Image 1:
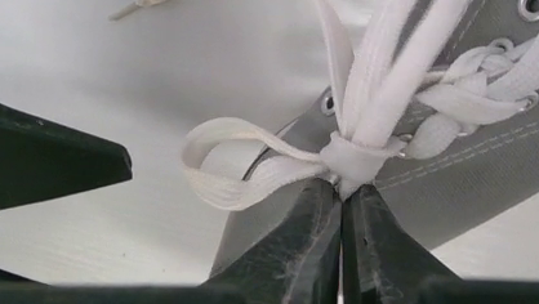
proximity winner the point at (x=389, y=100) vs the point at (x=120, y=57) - The point at (x=389, y=100)
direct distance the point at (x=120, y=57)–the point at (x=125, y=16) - 0.02 meters
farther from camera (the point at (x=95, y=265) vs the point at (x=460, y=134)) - The point at (x=95, y=265)
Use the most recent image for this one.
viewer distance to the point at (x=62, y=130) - 0.19 meters
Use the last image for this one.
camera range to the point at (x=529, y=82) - 0.13 meters
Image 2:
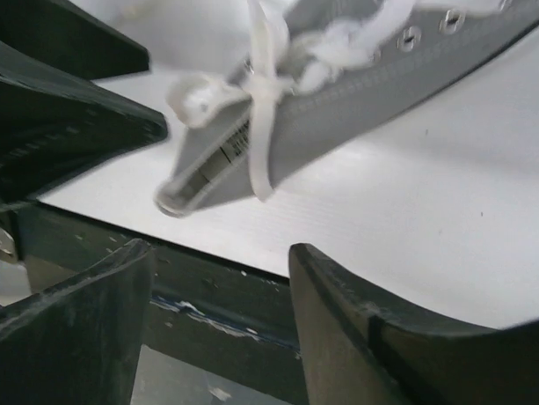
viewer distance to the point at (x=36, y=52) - 0.18 meters
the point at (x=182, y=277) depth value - 0.32 meters
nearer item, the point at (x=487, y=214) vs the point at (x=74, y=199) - The point at (x=487, y=214)
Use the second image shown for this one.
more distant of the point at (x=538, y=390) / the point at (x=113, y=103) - The point at (x=113, y=103)
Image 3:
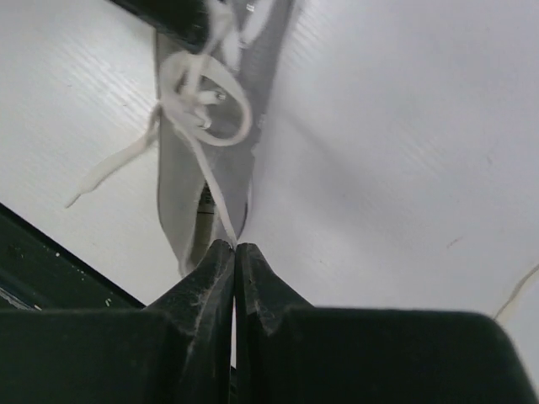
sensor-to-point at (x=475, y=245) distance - 0.30 meters
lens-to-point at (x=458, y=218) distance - 0.29 meters
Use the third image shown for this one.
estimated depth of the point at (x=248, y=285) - 0.09 meters
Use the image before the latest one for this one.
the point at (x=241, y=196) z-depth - 0.22 meters
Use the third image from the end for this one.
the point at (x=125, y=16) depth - 0.25 meters
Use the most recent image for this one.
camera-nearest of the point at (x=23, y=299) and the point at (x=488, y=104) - The point at (x=488, y=104)
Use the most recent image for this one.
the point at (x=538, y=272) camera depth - 0.31 meters
